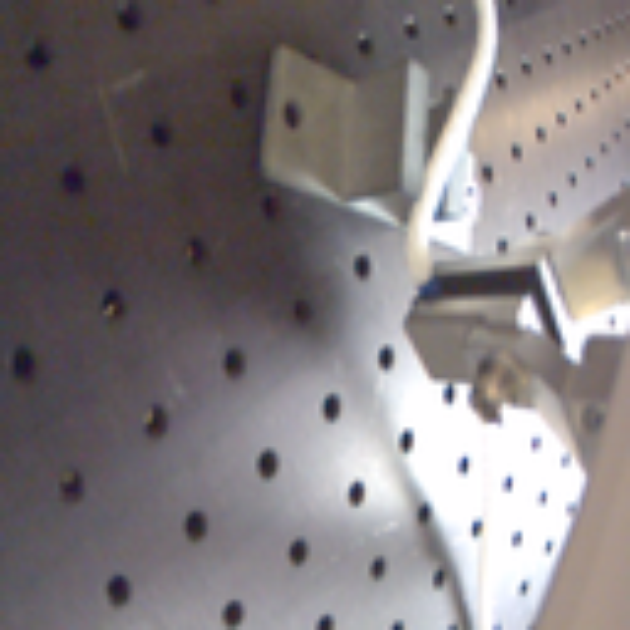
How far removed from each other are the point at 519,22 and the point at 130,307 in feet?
0.645

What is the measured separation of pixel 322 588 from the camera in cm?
15.7

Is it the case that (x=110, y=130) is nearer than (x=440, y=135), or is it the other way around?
(x=110, y=130)

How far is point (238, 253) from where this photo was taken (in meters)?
0.137

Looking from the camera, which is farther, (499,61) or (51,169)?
(499,61)

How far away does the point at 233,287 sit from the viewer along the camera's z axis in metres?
0.137

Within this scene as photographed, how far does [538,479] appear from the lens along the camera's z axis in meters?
0.231

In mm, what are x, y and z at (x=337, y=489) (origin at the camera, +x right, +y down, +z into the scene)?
(5, 40, 159)

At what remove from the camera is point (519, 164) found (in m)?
0.213

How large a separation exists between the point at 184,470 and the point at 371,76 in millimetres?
99

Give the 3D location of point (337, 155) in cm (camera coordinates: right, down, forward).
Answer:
(0.5, -3.7, 15.1)

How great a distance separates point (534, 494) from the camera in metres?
0.229

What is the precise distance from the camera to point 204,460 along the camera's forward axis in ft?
0.436

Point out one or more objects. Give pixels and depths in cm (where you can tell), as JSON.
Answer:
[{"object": "cable", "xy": [460, 125]}, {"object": "bracket", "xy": [346, 135], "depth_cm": 15.2}]

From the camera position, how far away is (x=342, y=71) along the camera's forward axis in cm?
15.6

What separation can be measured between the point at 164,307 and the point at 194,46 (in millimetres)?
52

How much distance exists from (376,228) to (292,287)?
35 millimetres

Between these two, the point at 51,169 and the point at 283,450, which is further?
the point at 283,450
